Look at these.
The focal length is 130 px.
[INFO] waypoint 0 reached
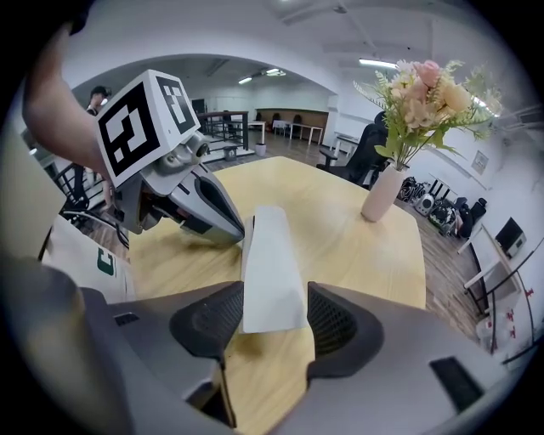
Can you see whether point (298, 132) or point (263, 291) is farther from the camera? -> Point (298, 132)
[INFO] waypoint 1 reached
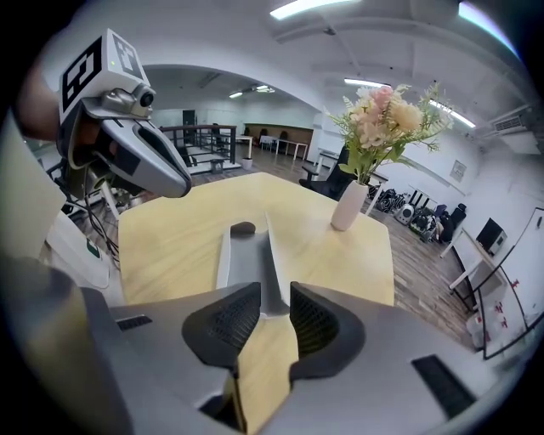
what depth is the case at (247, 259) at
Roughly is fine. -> ~21 centimeters
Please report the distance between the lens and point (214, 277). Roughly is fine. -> ~18 centimeters
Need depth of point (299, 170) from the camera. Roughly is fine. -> ~386 centimeters
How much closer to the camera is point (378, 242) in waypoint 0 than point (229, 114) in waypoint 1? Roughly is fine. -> 463 centimeters
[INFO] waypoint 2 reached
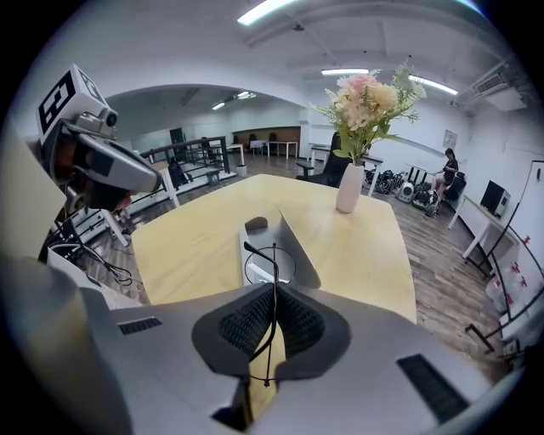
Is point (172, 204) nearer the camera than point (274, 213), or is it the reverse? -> Point (274, 213)
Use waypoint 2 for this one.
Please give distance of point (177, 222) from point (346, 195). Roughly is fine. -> ~46 centimeters
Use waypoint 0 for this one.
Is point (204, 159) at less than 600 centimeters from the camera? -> Yes
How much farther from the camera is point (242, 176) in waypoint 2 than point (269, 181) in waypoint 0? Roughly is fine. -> 287 centimeters
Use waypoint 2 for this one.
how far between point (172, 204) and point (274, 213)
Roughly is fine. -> ~262 centimeters
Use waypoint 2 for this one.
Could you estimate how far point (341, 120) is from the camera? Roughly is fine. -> ~19 centimeters
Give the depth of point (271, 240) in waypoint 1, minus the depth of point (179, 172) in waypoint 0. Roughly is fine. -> 15 centimeters
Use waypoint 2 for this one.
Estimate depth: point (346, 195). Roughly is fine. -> ~31 centimeters
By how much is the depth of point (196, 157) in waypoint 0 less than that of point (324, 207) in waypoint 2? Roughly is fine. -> 24 centimeters
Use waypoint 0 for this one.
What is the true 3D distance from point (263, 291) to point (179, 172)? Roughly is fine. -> ~15 centimeters
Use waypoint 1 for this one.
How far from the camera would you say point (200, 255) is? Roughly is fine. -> ~20 centimeters
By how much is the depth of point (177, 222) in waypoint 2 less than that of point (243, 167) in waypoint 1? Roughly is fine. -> 289 centimeters
